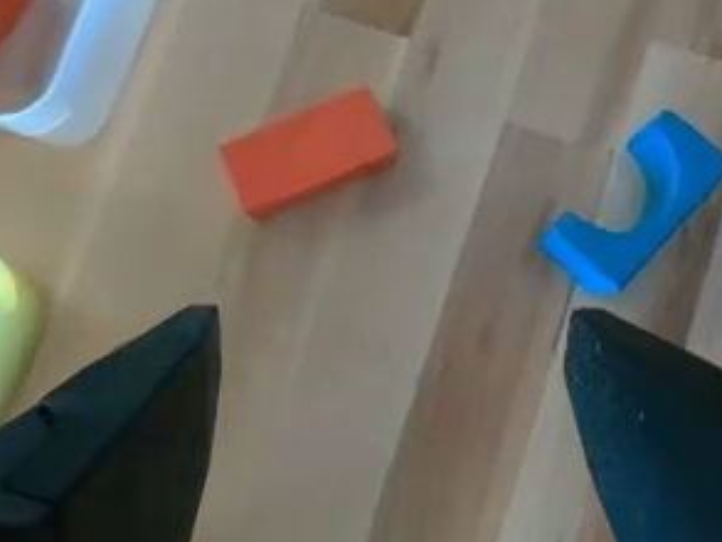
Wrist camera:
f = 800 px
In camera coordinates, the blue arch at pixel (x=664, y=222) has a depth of 27 cm.
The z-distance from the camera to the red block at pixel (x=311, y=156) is 29 cm.
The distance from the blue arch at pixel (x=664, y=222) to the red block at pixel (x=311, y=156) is 12 cm.
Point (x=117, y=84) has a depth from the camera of 29 cm.
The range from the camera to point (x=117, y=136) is 30 cm.
